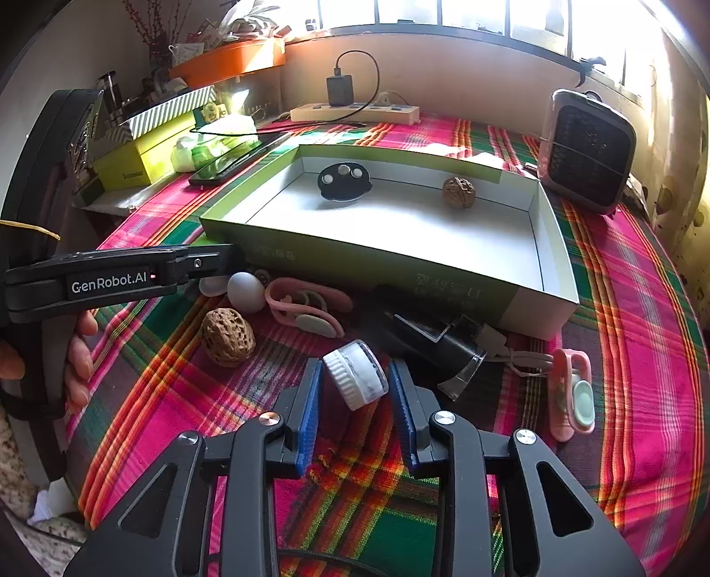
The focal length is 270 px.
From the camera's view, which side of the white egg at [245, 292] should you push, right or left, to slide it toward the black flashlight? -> Left.
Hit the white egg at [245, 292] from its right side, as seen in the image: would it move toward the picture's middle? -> No.
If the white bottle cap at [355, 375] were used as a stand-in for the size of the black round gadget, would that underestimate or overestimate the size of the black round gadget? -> Underestimate.
